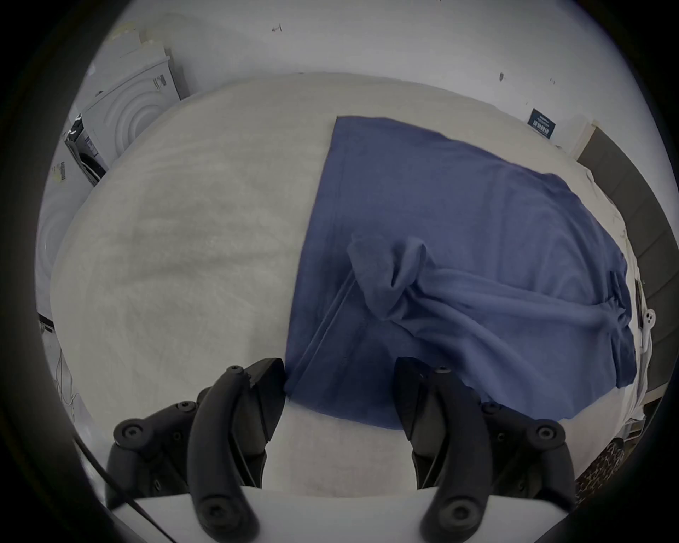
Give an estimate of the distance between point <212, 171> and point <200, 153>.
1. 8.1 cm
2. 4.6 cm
1.

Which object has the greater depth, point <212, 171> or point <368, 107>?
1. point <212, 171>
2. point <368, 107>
2.

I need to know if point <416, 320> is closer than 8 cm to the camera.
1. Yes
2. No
2.

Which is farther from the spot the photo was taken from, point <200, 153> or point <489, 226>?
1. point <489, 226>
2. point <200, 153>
2.

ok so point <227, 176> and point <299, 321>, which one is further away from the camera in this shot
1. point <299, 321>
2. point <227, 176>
2.

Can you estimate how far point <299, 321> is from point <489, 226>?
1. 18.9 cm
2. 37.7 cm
1.

